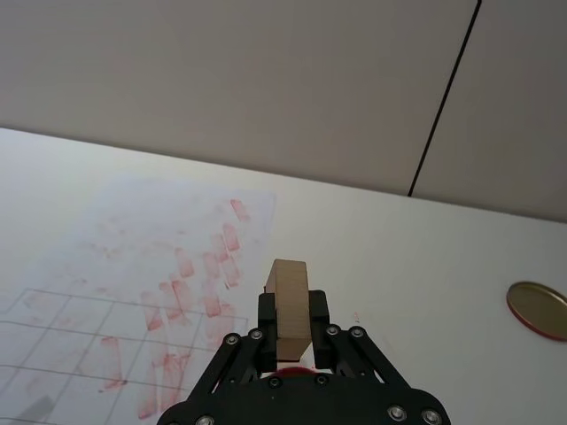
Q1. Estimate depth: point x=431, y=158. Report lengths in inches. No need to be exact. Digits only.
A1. 17

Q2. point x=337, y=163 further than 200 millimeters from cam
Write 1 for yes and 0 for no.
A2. 1

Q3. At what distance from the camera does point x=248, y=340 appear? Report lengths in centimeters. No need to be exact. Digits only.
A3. 15

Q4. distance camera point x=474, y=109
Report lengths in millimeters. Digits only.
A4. 394

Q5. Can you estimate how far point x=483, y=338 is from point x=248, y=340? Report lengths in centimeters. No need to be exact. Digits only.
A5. 26

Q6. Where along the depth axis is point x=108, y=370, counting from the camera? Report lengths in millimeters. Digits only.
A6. 259

